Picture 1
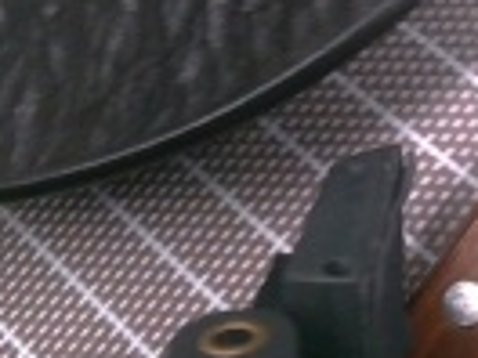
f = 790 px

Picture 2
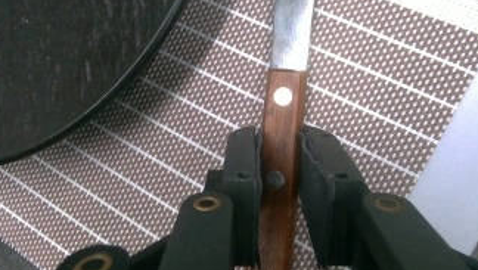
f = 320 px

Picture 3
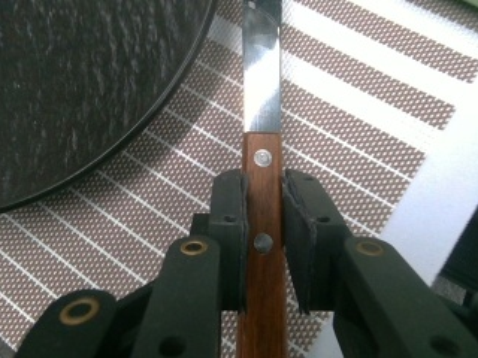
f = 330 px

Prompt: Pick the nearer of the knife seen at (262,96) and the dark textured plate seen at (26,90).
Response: The knife, I think.

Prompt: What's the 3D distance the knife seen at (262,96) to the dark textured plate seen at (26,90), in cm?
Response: Straight line: 10.4 cm.

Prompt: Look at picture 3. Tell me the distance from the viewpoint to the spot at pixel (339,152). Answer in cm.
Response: It's about 13.2 cm away.

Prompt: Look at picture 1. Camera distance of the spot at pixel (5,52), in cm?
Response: It's about 12.7 cm away.

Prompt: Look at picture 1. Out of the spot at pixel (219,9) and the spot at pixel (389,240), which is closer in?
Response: Closer: the spot at pixel (389,240)

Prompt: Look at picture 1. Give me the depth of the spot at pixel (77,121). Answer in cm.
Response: Maybe 11.5 cm.

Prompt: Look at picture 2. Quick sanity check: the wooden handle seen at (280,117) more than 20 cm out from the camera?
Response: No.

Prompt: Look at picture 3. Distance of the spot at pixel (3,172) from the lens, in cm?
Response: About 12.0 cm.

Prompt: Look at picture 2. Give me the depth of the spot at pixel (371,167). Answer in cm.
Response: Roughly 10.9 cm from the viewpoint.

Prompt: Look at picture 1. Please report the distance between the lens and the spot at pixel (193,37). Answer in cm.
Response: That's 11.4 cm.

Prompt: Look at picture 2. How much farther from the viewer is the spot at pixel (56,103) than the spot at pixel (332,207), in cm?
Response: Estimated 4.2 cm.

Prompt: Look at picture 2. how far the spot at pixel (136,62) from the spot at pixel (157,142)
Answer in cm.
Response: ~3.5 cm

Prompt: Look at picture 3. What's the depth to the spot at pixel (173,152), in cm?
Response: Depth: 13.7 cm.

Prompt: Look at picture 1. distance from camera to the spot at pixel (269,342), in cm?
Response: 6.9 cm from the camera.

